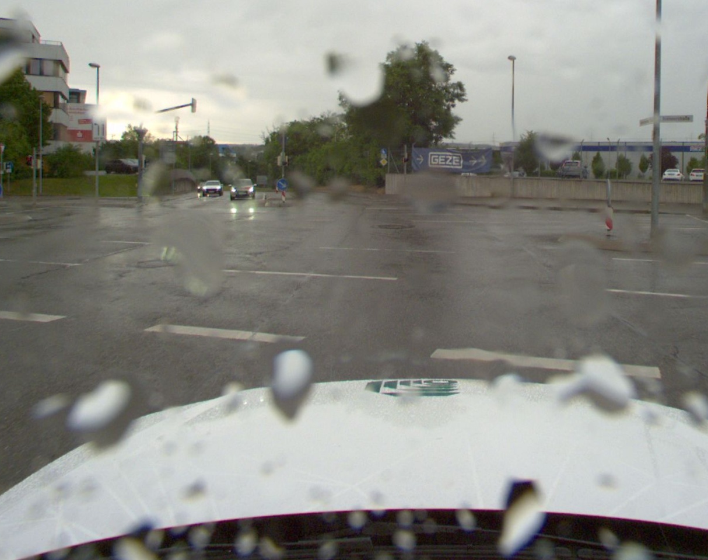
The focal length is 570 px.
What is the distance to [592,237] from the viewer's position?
11838 millimetres

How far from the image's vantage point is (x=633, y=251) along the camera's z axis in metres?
10.8

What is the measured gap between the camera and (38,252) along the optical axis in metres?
12.8

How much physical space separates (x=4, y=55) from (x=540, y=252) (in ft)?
203

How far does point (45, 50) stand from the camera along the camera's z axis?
56.2 m

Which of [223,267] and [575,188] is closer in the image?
[223,267]

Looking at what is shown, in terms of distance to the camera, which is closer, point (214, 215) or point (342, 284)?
point (342, 284)

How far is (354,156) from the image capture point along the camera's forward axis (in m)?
58.1

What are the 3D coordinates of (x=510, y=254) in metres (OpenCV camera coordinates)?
(2.91, -0.45, 10.35)

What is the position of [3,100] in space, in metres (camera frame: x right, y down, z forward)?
(-29.83, -15.30, 49.32)

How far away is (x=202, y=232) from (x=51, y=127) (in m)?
50.8

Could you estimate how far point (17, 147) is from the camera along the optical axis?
47825 millimetres

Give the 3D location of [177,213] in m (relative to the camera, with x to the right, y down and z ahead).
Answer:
(-7.49, -2.90, 25.06)

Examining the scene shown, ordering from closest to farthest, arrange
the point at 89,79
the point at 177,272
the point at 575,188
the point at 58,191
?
1. the point at 177,272
2. the point at 575,188
3. the point at 89,79
4. the point at 58,191

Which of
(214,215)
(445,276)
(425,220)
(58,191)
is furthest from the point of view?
(58,191)

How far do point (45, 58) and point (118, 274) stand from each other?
5807cm

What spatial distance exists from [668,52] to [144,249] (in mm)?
12199

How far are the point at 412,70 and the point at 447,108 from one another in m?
5.94

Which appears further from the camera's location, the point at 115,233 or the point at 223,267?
the point at 115,233

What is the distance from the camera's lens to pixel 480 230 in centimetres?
1497

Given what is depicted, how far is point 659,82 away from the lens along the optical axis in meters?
11.4

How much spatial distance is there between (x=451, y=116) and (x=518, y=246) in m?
30.7

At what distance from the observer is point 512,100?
30.1 m
